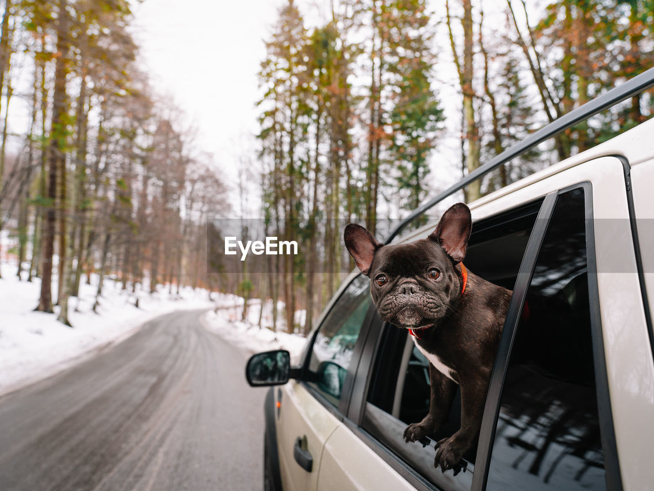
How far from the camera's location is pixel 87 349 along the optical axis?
11.2 metres

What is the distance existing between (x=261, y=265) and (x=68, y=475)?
21.2 m

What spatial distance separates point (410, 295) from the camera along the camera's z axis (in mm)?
904

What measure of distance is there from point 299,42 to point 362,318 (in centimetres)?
1440

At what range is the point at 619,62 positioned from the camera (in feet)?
23.0

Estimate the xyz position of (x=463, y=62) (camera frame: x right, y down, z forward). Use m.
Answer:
(3.07, -4.12, 8.47)

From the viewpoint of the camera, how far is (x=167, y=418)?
530cm

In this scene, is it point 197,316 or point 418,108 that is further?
point 197,316

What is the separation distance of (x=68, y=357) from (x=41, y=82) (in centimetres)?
1075

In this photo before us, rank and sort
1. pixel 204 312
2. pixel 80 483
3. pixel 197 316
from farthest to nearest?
pixel 204 312
pixel 197 316
pixel 80 483

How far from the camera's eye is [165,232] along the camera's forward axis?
2537 cm

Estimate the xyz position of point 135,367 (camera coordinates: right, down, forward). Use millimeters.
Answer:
(-4532, 2871, 8707)

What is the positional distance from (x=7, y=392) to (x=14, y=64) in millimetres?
7245

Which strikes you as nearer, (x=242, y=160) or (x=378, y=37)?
(x=378, y=37)

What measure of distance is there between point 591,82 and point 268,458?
9155 mm

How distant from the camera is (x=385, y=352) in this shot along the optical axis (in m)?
1.70

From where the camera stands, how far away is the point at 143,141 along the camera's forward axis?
22598mm

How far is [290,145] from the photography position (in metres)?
16.9

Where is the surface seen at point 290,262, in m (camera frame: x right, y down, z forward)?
(-1.61, 0.74, 16.14)

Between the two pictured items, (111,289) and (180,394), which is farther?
(111,289)

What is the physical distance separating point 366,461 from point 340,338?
109cm

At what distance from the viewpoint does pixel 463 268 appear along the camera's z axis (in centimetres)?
111

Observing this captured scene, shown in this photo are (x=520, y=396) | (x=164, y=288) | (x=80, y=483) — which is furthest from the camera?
(x=164, y=288)
